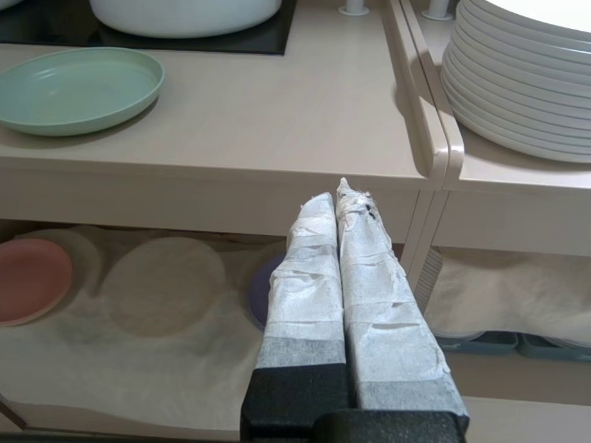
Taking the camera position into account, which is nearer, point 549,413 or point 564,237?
point 564,237

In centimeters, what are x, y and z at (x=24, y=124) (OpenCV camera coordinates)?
(-26.4, -9.4, 40.3)

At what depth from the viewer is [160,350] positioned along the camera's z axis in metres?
0.728

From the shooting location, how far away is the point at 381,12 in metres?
0.717

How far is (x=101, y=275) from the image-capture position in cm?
82.6

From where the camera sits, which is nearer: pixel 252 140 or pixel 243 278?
pixel 252 140

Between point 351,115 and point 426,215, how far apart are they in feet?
0.471

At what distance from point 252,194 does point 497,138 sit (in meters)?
0.251

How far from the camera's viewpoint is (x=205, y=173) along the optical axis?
39.8 centimetres

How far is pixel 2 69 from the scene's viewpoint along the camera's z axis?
538mm

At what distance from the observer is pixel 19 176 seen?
424mm

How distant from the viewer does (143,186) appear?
417mm

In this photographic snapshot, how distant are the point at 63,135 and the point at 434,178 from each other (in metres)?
0.373

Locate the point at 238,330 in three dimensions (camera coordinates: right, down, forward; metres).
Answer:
(-0.101, 0.195, 0.734)

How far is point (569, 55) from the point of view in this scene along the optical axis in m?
0.331

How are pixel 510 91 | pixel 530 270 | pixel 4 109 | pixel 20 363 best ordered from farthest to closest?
1. pixel 20 363
2. pixel 530 270
3. pixel 4 109
4. pixel 510 91

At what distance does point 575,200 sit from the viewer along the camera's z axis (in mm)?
389

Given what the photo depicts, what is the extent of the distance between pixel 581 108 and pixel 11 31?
75.1 cm

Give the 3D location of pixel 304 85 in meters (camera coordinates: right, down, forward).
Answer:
(0.011, -0.171, 0.516)

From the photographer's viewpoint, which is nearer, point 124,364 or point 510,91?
point 510,91

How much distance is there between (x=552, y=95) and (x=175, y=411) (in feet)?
2.649

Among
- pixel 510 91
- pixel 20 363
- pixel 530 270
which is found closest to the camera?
pixel 510 91

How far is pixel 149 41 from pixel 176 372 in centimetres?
54.7
